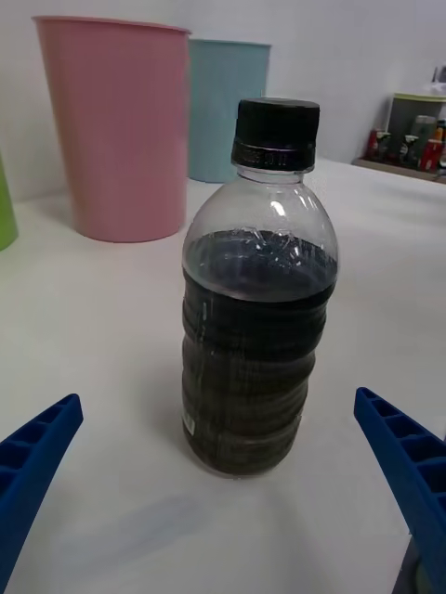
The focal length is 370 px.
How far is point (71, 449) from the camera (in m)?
0.213
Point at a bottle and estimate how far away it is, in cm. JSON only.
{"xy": [258, 298], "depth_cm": 13.9}
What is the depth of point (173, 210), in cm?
47.0
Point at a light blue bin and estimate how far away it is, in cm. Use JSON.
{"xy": [226, 108], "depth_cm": 61.7}
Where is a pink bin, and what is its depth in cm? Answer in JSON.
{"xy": [117, 124], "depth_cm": 38.3}
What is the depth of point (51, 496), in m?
0.190
